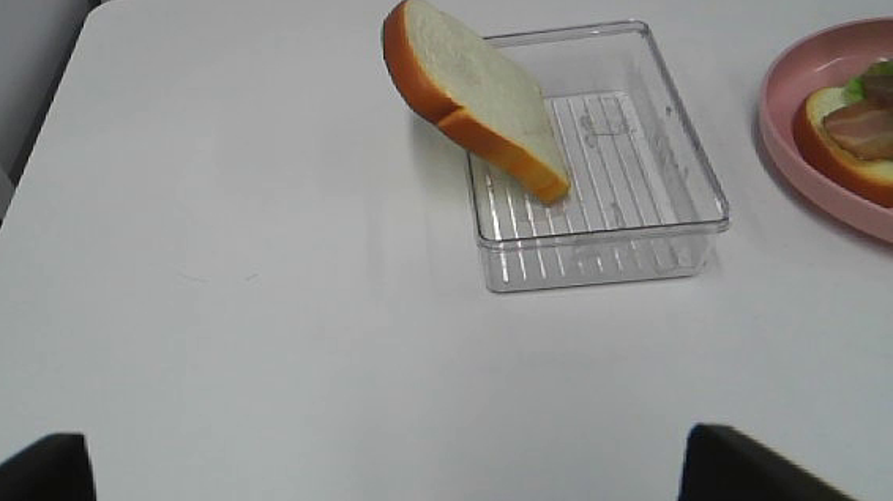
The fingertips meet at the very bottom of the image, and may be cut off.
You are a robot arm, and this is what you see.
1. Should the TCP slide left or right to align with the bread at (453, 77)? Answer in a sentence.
To center on the bread at (453, 77), the arm must translate right.
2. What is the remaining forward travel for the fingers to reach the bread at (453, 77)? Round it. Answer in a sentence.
The fingertips would draw even with the bread at (453, 77) after a forward move of 14 inches.
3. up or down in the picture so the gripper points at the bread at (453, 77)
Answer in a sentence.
To aim directly at the bread at (453, 77), the end effector must shift, in its own camera frame, up.
